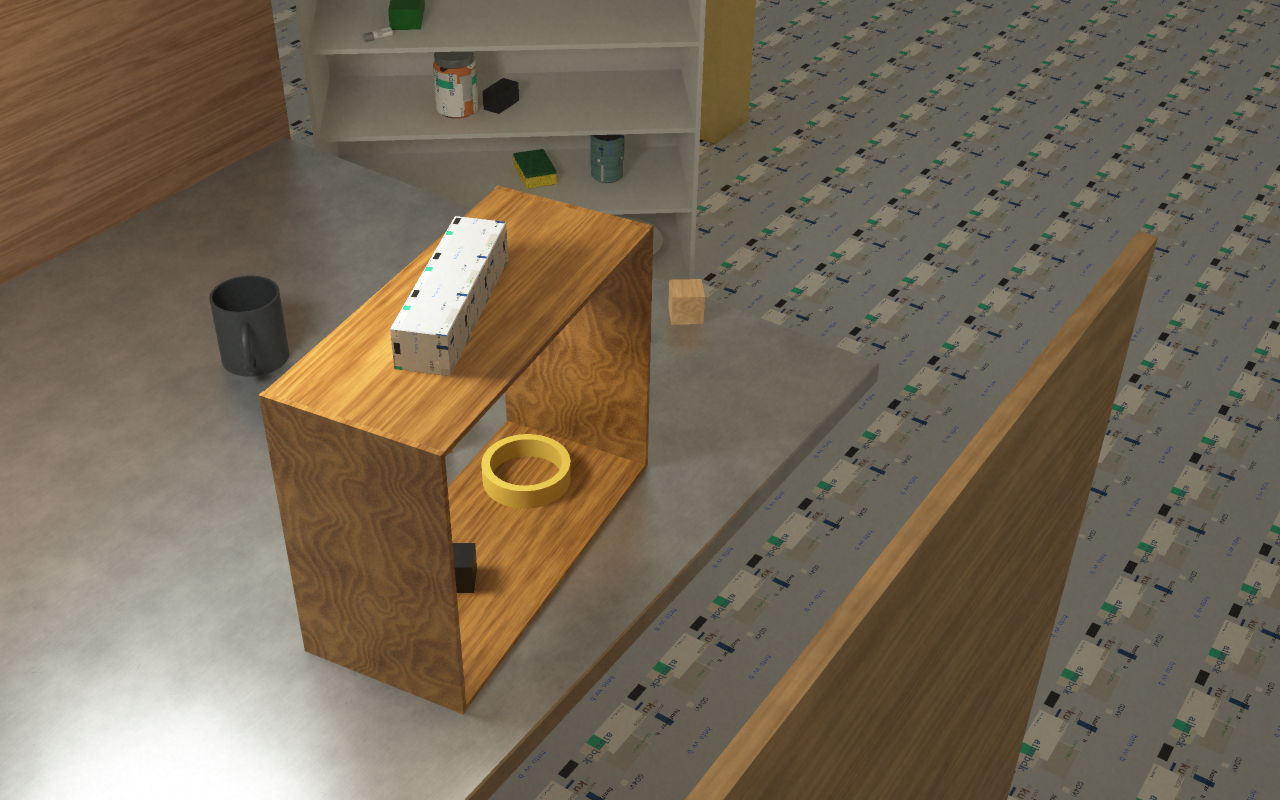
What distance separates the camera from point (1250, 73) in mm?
3942

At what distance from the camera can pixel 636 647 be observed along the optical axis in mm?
2263

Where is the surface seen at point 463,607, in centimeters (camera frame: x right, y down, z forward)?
(-17.0, 20.0, 141.1)

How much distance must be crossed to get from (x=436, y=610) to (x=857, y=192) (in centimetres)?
235.2

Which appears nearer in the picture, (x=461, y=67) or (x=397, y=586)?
(x=397, y=586)

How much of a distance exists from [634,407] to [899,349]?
1459 millimetres

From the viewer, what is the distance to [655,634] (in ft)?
7.50

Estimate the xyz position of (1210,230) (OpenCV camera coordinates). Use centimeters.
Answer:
(127.9, -38.0, 328.6)

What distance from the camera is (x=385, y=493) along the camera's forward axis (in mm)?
1186

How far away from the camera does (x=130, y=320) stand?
5.889ft

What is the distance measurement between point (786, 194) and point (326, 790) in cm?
236.4

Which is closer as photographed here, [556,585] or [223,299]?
[556,585]

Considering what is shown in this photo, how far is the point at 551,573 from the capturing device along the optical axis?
4.756ft

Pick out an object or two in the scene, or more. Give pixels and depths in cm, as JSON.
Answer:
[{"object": "block", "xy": [686, 301], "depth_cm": 178.6}]

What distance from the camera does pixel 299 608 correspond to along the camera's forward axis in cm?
133.5

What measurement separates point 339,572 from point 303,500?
0.08m

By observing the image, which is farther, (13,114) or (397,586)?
(13,114)

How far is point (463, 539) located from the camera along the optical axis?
4.877ft
